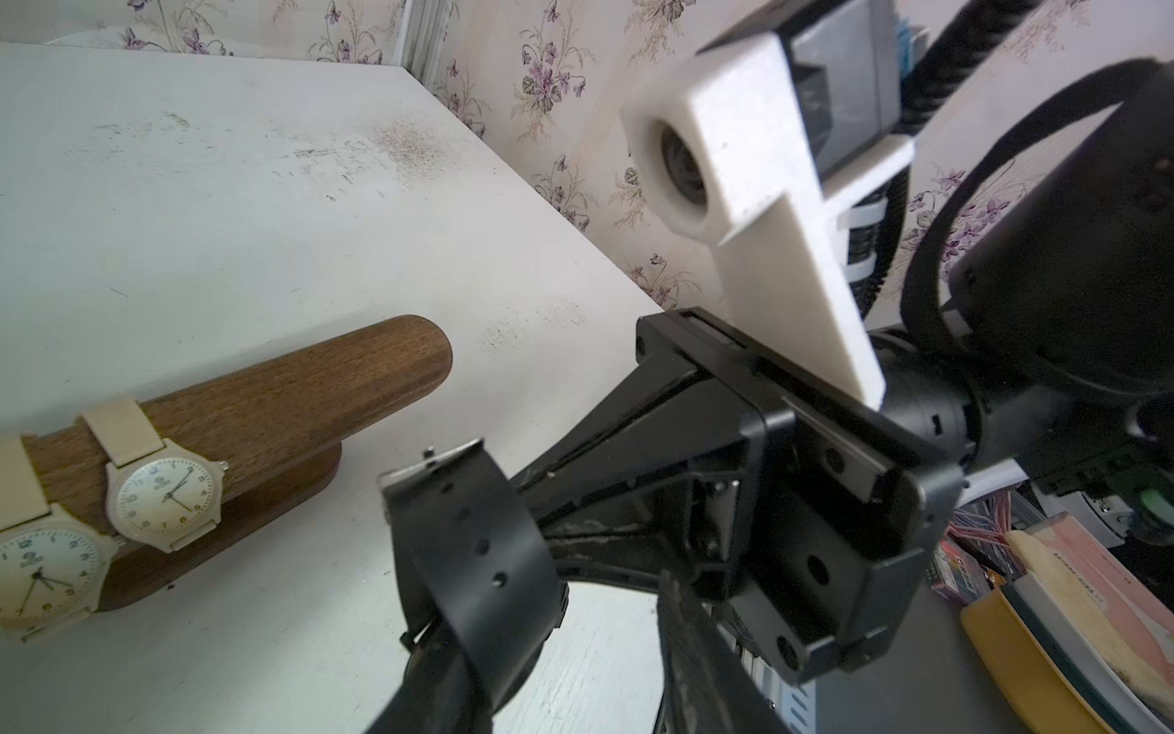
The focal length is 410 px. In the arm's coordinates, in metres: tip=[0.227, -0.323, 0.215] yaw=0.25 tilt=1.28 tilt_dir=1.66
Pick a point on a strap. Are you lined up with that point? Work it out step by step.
Strap: at (124, 432)
Going straight down, the gripper lands at: (403, 708)
Gap right in the image ≈ -0.142 m
Gap up in the image ≈ 0.062 m
Image right, in the arm's axes = (cos(yaw), sin(yaw)) = (cos(0.25), sin(0.25)) = (0.969, 0.247)
Image up, in the arm's axes = (-sin(yaw), cos(yaw)) = (-0.247, 0.969)
Move = gap right * image right + gap up * image up = -0.142 * (0.969, 0.247) + 0.062 * (-0.247, 0.969) = (-0.153, 0.025) m
Goal = tip + move = (0.227, -0.323) + (-0.153, 0.025) = (0.074, -0.298) m
Length of the move = sqrt((-0.153)^2 + 0.025^2) = 0.155 m
Lined up (within 0.02 m)? 0.155 >= 0.02, so no
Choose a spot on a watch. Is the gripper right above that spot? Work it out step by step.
Watch: at (165, 485)
Going straight down, the gripper lands at: (403, 708)
Gap right in the image ≈ -0.123 m
Gap up in the image ≈ 0.048 m
Image right, in the arm's axes = (cos(yaw), sin(yaw)) = (cos(0.25), sin(0.25)) = (0.969, 0.247)
Image up, in the arm's axes = (-sin(yaw), cos(yaw)) = (-0.247, 0.969)
Move = gap right * image right + gap up * image up = -0.123 * (0.969, 0.247) + 0.048 * (-0.247, 0.969) = (-0.131, 0.016) m
Goal = tip + move = (0.227, -0.323) + (-0.131, 0.016) = (0.096, -0.307) m
Length of the move = sqrt((-0.131)^2 + 0.016^2) = 0.132 m
Lined up (within 0.02 m)? 0.132 >= 0.02, so no
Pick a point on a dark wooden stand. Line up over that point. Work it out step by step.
Dark wooden stand: at (271, 419)
Going straight down, the gripper lands at: (403, 708)
Gap right in the image ≈ -0.105 m
Gap up in the image ≈ 0.088 m
Image right, in the arm's axes = (cos(yaw), sin(yaw)) = (cos(0.25), sin(0.25)) = (0.969, 0.247)
Image up, in the arm's axes = (-sin(yaw), cos(yaw)) = (-0.247, 0.969)
Move = gap right * image right + gap up * image up = -0.105 * (0.969, 0.247) + 0.088 * (-0.247, 0.969) = (-0.123, 0.059) m
Goal = tip + move = (0.227, -0.323) + (-0.123, 0.059) = (0.104, -0.264) m
Length of the move = sqrt((-0.123)^2 + 0.059^2) = 0.136 m
Already lined up (within 0.02 m)? 0.136 >= 0.02, so no
